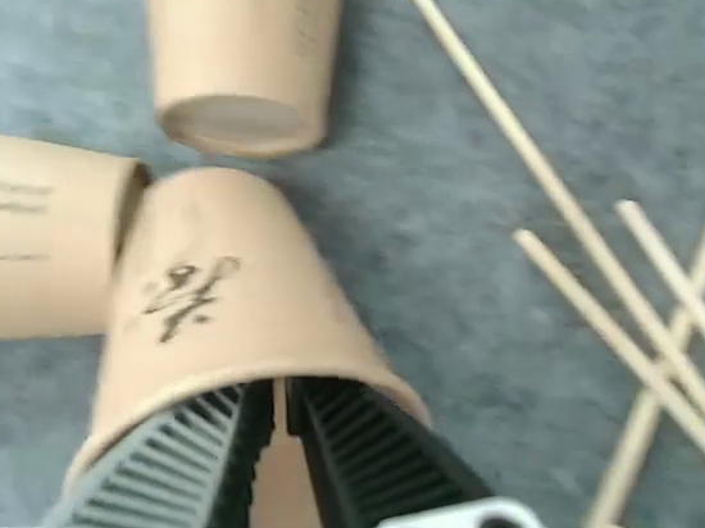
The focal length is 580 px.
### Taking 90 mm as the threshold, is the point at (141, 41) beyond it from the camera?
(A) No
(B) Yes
(B)

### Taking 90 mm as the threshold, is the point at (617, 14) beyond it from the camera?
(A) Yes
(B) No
(A)

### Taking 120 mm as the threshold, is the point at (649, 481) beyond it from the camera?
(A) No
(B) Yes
(B)

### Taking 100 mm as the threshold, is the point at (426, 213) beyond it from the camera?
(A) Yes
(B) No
(A)

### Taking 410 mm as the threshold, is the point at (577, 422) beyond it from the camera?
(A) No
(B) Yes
(A)

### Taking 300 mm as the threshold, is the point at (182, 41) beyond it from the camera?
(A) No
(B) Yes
(A)

